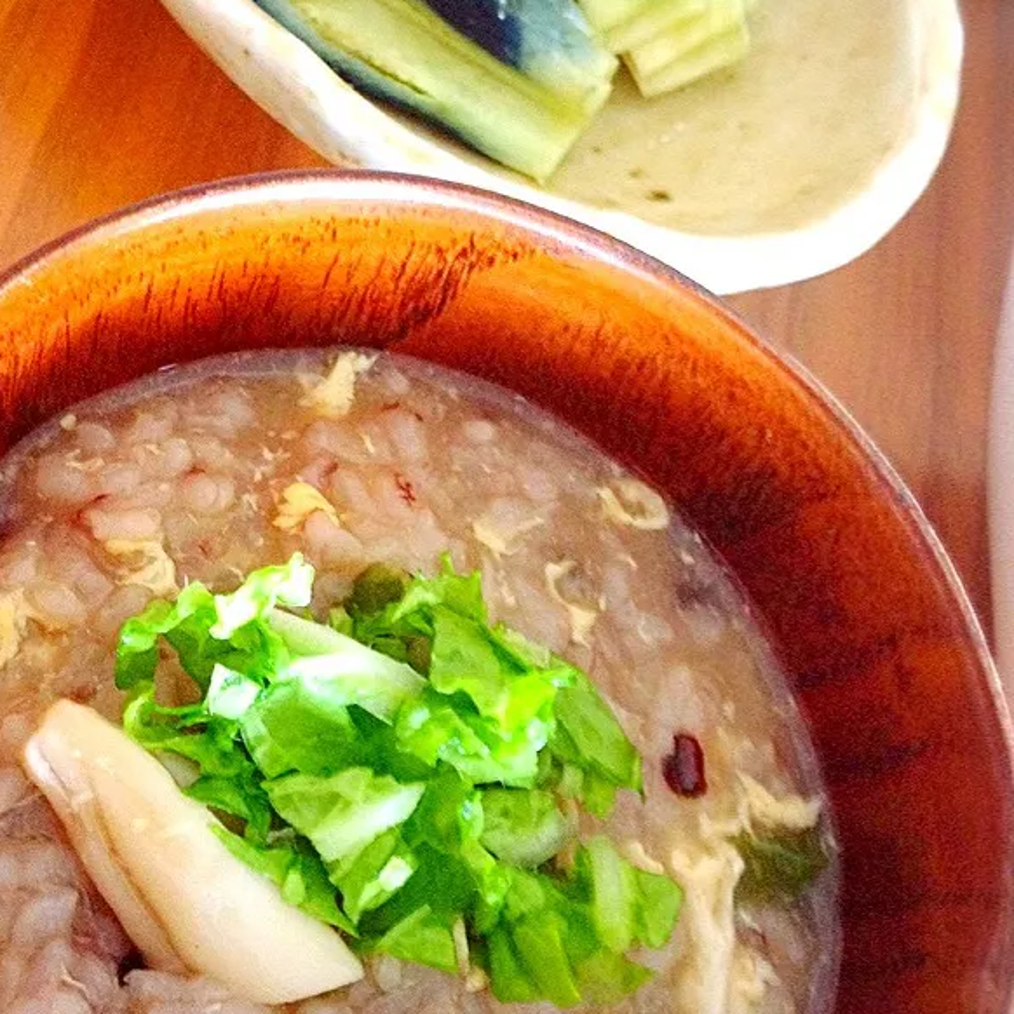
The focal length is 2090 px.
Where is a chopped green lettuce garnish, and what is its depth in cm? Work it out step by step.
Location: (410, 774)
Opposite edges: (148, 607), (666, 941)
Apparent size = √((666 − 148)² + (941 − 607)²) = 616 px
Real size ≈ 6.0 cm
Depth = focal length × real size ÷ apparent size = 2090 × 6.0 ÷ 616 = 20.4 cm
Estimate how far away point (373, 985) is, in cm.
20.2
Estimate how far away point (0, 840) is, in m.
0.200
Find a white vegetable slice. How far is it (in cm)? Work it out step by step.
Location: (175, 868)
Opposite edges: (35, 732), (307, 997)
Apparent size = √((307 − 35)² + (997 − 732)²) = 380 px
Real size ≈ 3.6 cm
Depth = focal length × real size ÷ apparent size = 2090 × 3.6 ÷ 380 = 19.8 cm
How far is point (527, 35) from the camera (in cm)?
26.9
